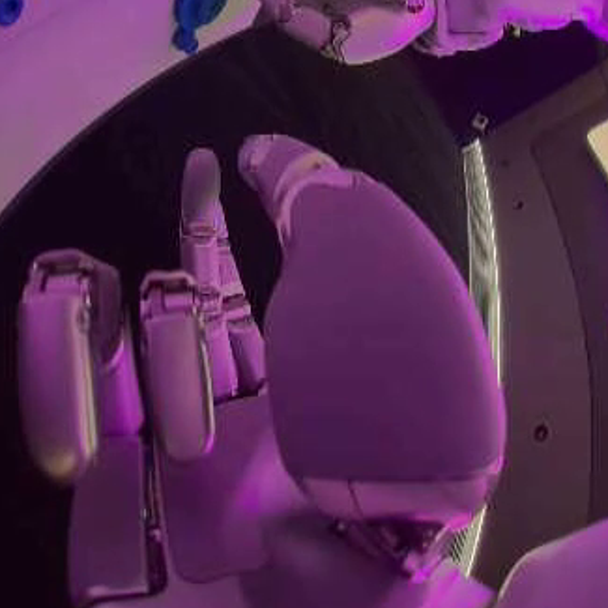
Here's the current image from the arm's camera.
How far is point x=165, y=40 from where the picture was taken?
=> Approximately 15 cm.
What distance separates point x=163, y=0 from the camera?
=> Approximately 11 cm.
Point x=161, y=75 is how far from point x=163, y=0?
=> Approximately 9 cm.
